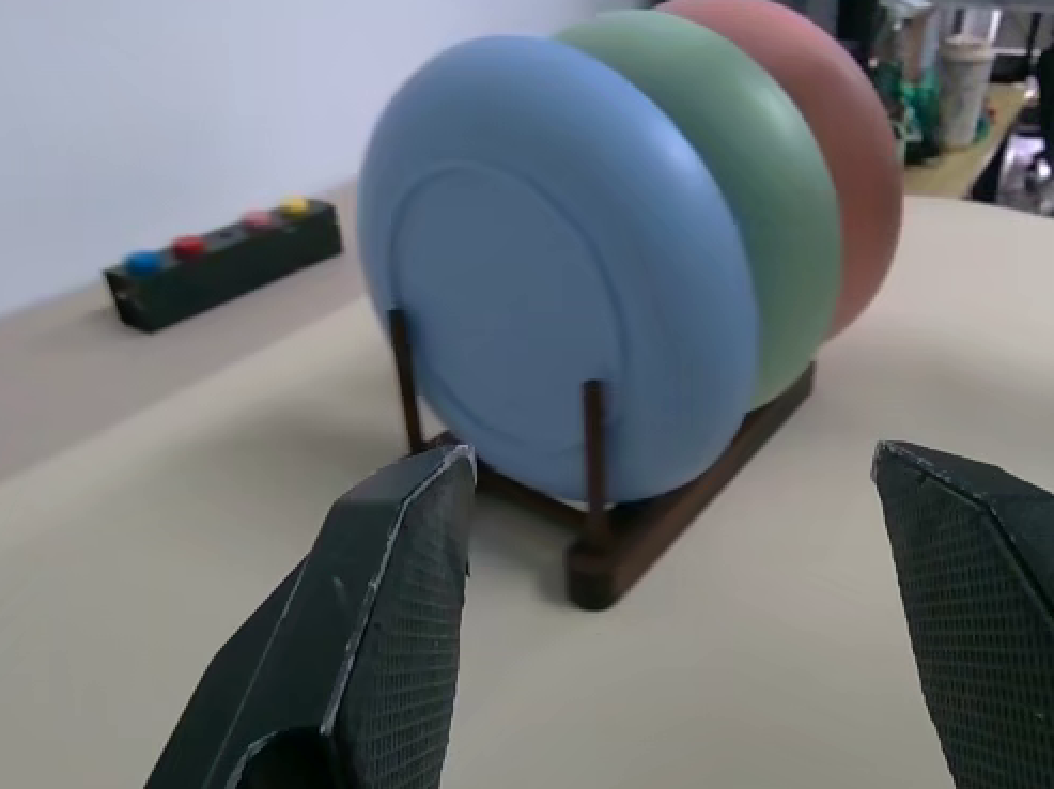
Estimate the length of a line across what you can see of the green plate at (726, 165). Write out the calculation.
Real size ≈ 13.8 cm
Opposite edges: (644, 11), (820, 339)
Size in the image = sqrt((820 - 644)^2 + (339 - 11)^2) = 372 px
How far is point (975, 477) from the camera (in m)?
0.084
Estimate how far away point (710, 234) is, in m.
0.254
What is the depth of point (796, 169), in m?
0.289
